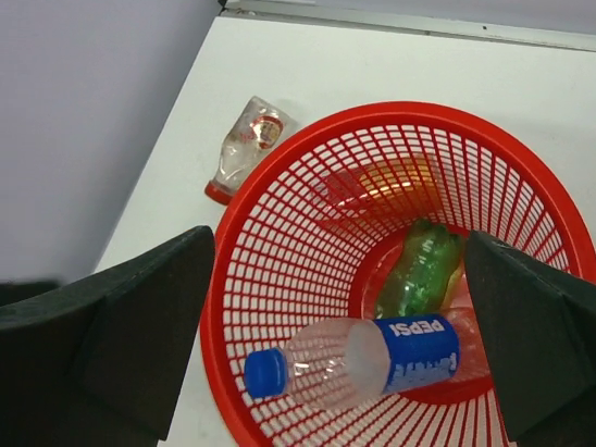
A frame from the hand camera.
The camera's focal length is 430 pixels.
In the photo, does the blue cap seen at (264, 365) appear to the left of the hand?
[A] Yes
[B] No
A
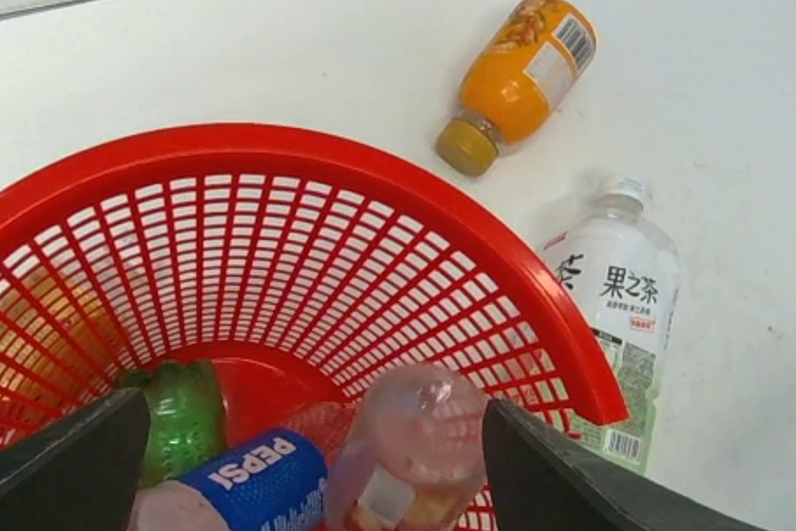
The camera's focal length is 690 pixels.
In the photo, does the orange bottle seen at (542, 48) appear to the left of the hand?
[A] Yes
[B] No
B
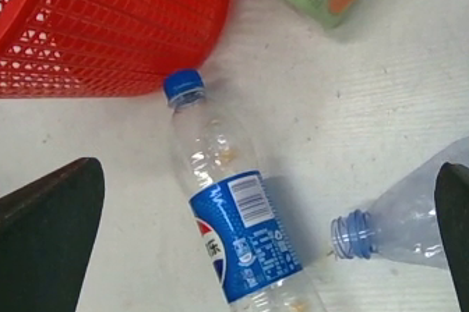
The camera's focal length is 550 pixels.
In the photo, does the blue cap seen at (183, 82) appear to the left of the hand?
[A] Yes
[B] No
A
